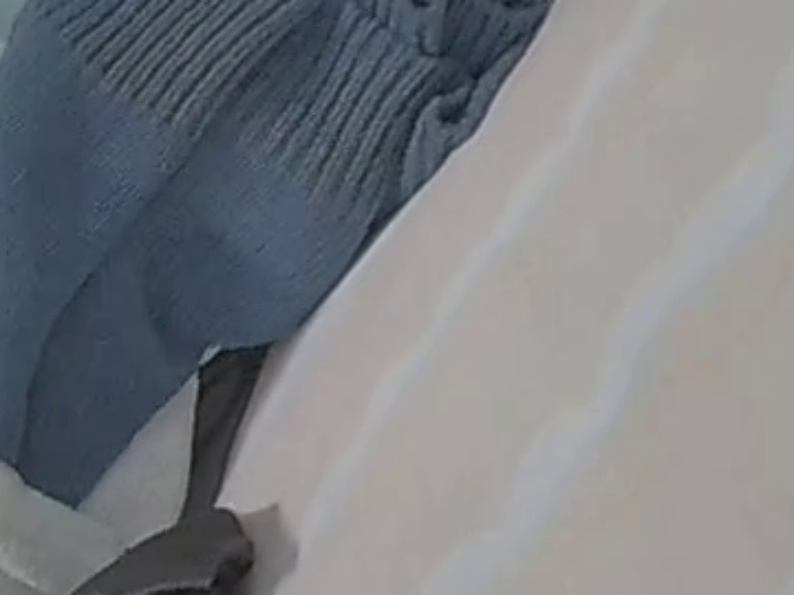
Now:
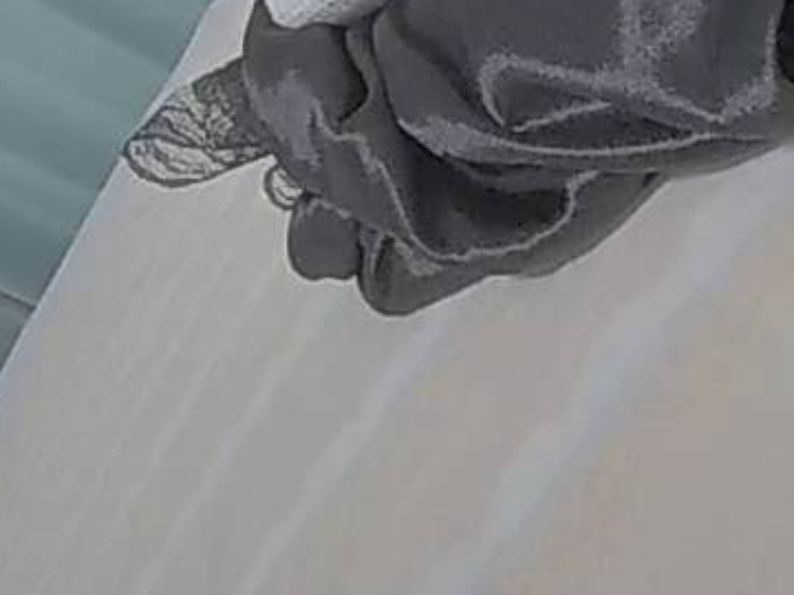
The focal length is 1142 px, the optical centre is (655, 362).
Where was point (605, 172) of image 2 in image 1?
out of view
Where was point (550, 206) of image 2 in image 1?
out of view
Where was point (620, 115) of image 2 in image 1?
out of view
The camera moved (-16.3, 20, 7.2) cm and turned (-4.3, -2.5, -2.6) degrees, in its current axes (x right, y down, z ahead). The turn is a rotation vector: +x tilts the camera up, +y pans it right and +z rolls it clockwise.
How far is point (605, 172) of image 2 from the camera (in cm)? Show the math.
Same point in image 1: out of view, so can't triangulate
Depth ≈ 20.5 cm
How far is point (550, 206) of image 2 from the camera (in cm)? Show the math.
Same point in image 1: out of view, so can't triangulate
Depth ≈ 21.8 cm
